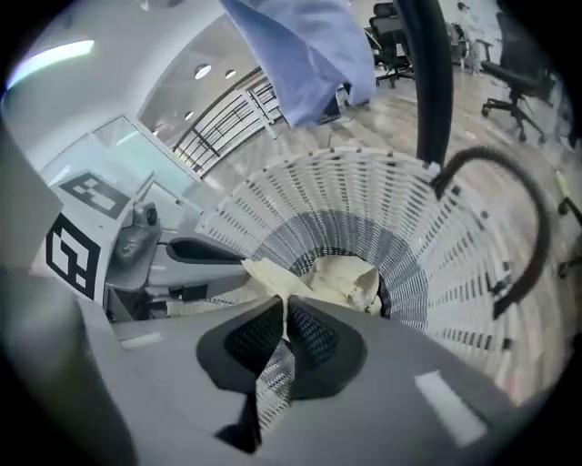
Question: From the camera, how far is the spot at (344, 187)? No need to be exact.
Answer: Roughly 22 centimeters from the viewpoint.

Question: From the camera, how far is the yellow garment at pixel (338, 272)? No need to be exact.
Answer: Roughly 35 centimeters from the viewpoint.

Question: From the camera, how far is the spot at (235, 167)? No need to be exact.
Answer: Roughly 173 centimeters from the viewpoint.

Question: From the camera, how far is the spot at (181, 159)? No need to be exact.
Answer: Roughly 237 centimeters from the viewpoint.

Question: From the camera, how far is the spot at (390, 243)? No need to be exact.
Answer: Roughly 22 centimeters from the viewpoint.

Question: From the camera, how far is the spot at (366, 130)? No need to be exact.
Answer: Roughly 78 centimeters from the viewpoint.

